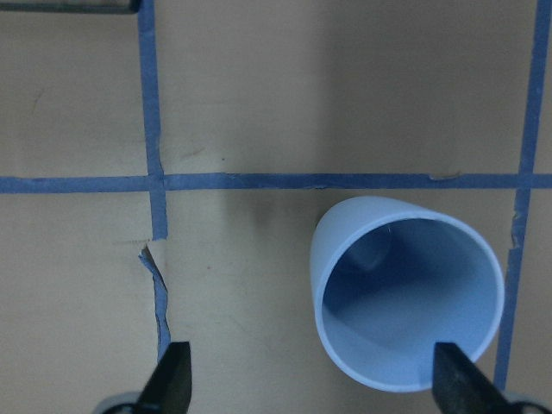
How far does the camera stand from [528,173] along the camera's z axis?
10.32 inches

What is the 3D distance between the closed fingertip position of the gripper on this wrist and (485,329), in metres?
0.076

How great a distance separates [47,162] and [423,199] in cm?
24.1

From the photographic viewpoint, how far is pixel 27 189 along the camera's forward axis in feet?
0.829

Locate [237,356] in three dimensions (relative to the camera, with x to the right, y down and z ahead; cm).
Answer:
(-2.8, 10.4, 28.0)

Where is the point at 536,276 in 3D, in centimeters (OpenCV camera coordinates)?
(17.9, 4.7, 27.6)

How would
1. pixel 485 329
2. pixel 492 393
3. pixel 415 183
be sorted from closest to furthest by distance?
pixel 492 393 → pixel 485 329 → pixel 415 183

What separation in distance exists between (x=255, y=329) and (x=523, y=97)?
0.759ft

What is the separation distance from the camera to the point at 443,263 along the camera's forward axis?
0.689 feet

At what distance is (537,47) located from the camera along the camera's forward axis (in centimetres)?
24.7

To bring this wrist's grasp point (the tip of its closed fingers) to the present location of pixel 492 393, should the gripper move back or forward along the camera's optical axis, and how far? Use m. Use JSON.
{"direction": "back", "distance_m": 0.049}

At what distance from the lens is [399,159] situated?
0.846ft

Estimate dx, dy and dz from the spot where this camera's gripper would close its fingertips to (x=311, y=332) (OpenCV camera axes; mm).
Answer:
(11, 29, 118)

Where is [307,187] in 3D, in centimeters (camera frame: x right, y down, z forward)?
(1.9, -1.4, 25.9)

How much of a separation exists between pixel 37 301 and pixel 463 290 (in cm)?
26.2

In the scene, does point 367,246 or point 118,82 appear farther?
point 367,246

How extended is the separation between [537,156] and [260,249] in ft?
0.629

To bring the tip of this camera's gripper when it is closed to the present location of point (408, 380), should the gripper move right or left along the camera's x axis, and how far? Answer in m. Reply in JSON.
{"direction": "right", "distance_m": 0.044}

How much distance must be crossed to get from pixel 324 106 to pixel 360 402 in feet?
0.692

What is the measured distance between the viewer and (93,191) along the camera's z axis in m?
0.255

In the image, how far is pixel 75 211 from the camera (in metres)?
0.257

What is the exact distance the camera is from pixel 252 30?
240 mm

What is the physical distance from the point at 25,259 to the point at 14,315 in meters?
0.041

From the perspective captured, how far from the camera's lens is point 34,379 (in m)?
0.278

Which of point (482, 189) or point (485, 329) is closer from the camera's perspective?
point (485, 329)

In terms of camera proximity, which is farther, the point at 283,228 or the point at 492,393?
the point at 283,228

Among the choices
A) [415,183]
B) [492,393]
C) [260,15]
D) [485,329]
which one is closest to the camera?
[492,393]
